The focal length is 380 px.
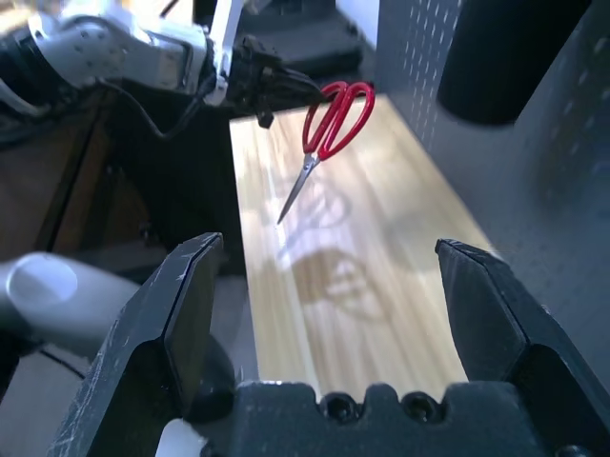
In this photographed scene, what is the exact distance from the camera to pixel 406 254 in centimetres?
44.8

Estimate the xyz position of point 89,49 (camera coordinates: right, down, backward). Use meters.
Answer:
(-0.163, -0.139, -0.289)

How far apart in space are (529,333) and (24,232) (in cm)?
159.1

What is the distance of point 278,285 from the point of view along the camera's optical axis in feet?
1.417

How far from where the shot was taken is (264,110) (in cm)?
38.1

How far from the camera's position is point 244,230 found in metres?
0.493

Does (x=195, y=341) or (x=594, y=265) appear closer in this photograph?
(x=195, y=341)

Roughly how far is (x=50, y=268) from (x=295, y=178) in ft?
1.070

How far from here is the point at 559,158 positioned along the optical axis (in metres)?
0.318

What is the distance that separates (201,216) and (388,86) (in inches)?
27.44

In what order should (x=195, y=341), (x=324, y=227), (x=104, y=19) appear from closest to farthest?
(x=195, y=341) < (x=104, y=19) < (x=324, y=227)

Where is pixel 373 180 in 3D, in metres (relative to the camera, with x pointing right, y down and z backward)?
(0.108, -0.070, -0.543)

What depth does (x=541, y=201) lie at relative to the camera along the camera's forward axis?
0.350m

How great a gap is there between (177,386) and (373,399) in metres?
0.046

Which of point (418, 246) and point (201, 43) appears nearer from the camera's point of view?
point (201, 43)

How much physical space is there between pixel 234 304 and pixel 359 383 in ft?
2.720

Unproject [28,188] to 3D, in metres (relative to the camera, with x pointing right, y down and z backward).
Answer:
(-1.068, -0.157, -1.469)

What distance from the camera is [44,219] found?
4.412 feet

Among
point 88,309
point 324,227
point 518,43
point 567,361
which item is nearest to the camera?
point 567,361

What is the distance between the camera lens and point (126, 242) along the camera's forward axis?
1.298m

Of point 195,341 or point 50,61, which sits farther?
point 50,61

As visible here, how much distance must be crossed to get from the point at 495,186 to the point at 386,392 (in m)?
0.418

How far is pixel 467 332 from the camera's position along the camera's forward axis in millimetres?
101
